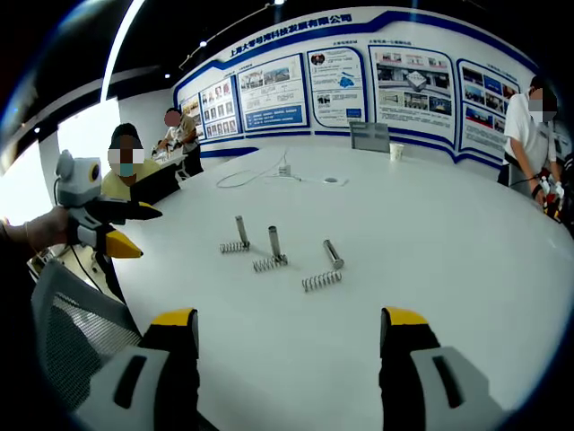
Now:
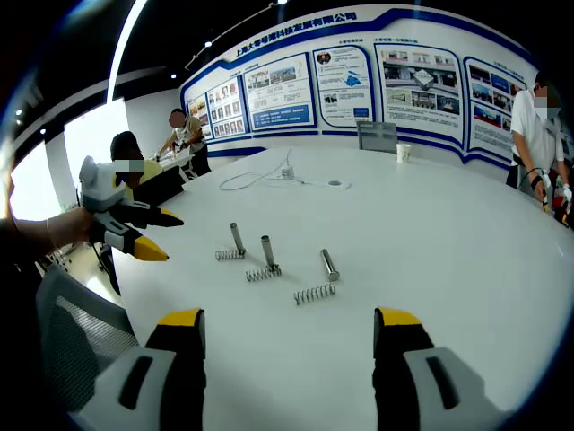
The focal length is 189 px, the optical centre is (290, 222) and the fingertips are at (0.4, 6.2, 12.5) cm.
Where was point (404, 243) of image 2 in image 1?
[401, 235]
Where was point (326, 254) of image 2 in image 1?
[329, 244]
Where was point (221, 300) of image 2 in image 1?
[227, 291]
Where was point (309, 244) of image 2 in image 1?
[311, 235]
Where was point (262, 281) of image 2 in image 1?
[268, 271]
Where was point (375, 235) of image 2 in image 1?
[374, 227]
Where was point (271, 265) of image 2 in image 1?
[277, 255]
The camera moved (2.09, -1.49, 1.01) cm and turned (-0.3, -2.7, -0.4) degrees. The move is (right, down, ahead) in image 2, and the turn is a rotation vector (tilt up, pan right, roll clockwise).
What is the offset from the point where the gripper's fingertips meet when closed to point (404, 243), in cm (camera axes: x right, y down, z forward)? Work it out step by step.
Same point in image 1: (401, 235)
Lens distortion: too large to triangulate
Estimated depth ≈ 28.8 cm
Right of the camera ≈ 20.0 cm
Down from the camera ≈ 3.8 cm
Offset = (right, down, depth) - fingertips = (20.0, 3.8, 28.8) - (0.4, 6.2, 12.5) = (19.6, -2.4, 16.3) cm
Between the fingers? no
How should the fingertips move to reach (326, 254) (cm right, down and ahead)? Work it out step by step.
Same point in image 1: (329, 244)
Lens distortion: small
Corrected for the turn = (329, 244) rotated by (0.3, 2.7, 0.4) degrees = (338, 244)
Shift in x = 338 - 326 = 12 px
Pixels from centre = 338 - 290 = 48 px
Depth = (focal length * move right - pixels from centre * move ahead) / shift = (189 * 2.09 - 48 * 1.01) / 12 = (395.01 - 48.48) / 12 = 346.53 / 12 = 28.9 cm
Right of the camera ≈ 5.7 cm
Down from the camera ≈ 5.0 cm
Offset = (right, down, depth) - fingertips = (5.7, 5.0, 28.9) - (0.4, 6.2, 12.5) = (5.3, -1.2, 16.4) cm
Between the fingers? no
